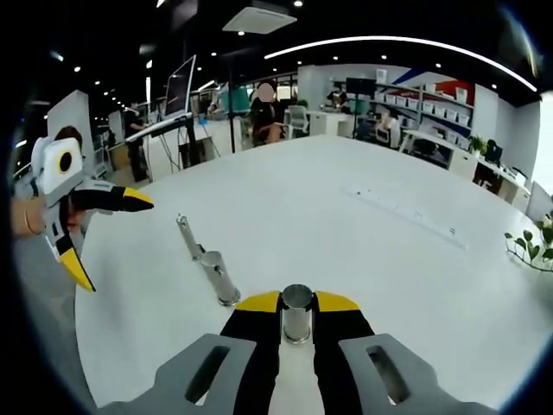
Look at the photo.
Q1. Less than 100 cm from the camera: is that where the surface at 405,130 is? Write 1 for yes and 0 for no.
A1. 0

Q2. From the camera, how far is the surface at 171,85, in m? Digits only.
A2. 0.574

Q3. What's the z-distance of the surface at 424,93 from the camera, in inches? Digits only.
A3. 114.8

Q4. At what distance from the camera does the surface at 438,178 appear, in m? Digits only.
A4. 0.491

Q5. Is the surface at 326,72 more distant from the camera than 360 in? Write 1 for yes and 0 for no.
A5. 0

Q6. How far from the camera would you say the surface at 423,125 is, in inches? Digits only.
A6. 131.8

